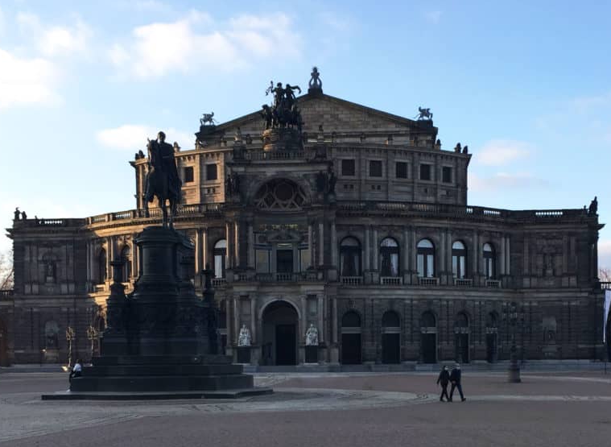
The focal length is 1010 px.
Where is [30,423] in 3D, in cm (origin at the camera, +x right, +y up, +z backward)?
(-812, -591, -3004)

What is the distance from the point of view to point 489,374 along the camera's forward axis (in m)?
75.9

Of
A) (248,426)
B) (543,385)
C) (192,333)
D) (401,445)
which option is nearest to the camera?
(401,445)

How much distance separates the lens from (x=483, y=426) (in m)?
27.9

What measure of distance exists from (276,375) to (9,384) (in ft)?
63.9

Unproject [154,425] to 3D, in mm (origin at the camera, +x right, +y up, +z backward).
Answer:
(-4252, -5712, -28564)

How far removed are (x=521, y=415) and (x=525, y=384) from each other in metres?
26.1

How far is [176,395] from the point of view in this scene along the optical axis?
3963 cm

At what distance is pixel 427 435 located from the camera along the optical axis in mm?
25247

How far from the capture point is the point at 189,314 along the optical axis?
41.9m

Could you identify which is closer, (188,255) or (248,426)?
(248,426)

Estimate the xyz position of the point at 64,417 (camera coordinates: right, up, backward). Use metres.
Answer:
(-7.60, -6.13, -32.02)

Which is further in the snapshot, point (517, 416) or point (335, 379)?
point (335, 379)

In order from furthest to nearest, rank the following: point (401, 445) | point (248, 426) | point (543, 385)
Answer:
1. point (543, 385)
2. point (248, 426)
3. point (401, 445)

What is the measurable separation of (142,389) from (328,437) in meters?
17.5

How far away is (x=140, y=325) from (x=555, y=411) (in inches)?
682

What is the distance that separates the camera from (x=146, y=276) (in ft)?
140

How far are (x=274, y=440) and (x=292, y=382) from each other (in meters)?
36.9

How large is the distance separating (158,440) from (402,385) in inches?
1297

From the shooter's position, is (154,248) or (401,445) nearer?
(401,445)

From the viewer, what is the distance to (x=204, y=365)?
4183cm

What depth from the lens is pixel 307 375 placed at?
244 ft

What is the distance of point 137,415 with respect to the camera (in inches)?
1267
